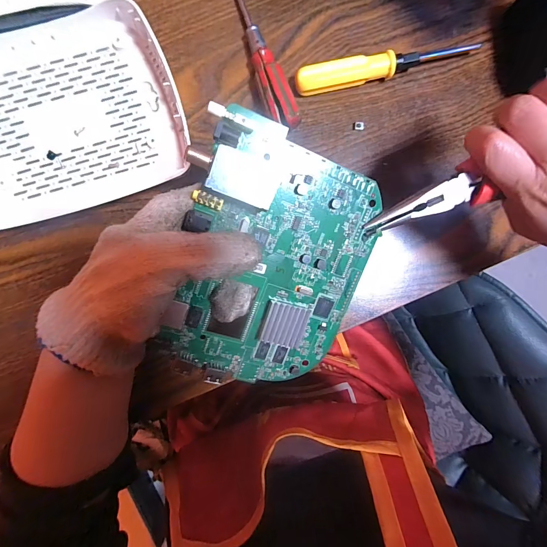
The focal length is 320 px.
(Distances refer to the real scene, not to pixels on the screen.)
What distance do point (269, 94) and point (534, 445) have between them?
1.992ft

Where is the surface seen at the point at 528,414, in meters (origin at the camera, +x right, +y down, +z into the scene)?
(0.388, 0.215, 0.483)

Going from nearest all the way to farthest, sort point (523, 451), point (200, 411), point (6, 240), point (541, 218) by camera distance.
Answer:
point (541, 218), point (6, 240), point (200, 411), point (523, 451)

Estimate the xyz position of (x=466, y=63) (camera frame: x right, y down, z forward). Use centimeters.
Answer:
(16.9, -18.4, 27.9)

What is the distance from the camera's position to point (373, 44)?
273 mm

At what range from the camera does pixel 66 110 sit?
24.5cm

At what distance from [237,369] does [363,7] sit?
0.312 m

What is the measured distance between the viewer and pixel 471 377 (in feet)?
1.803

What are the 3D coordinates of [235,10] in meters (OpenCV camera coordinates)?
(-0.031, -0.215, 0.259)

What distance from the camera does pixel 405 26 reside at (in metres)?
0.275

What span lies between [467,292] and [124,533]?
0.527 metres

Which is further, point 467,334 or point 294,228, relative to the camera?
point 467,334

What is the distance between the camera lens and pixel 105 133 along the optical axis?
0.252m

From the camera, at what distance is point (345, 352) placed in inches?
18.02

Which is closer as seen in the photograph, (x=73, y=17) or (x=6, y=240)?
(x=73, y=17)

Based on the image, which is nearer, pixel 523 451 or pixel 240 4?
pixel 240 4

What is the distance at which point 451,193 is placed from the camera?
0.657ft

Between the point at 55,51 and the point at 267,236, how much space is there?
0.219 metres

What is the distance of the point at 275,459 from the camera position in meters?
0.294

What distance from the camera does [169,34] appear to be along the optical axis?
0.839 feet

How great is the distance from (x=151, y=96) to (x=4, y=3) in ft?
0.400

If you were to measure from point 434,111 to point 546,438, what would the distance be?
0.501 metres

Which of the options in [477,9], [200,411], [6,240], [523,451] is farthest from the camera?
[523,451]
